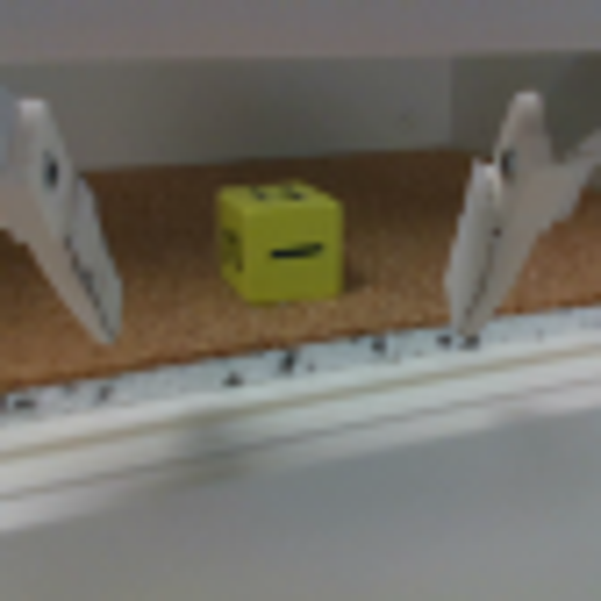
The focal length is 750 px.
Along the camera's viewing axis, the point at [253, 139] is 53 centimeters out.
The distance from the camera to the point at [182, 404] comes out to 22 centimeters.
The distance from the camera to the point at [289, 361] minus the distance to the point at [96, 525] comes out to 6 centimeters.
From the viewpoint of this photo, the point at [39, 361] is 22 centimeters away.
The camera sees the point at [261, 533] at a depth of 17 centimeters.
The picture puts the point at [132, 554] at a depth of 17 centimeters.
The point at [289, 361] and the point at [132, 554] sit about 9 centimeters from each other.
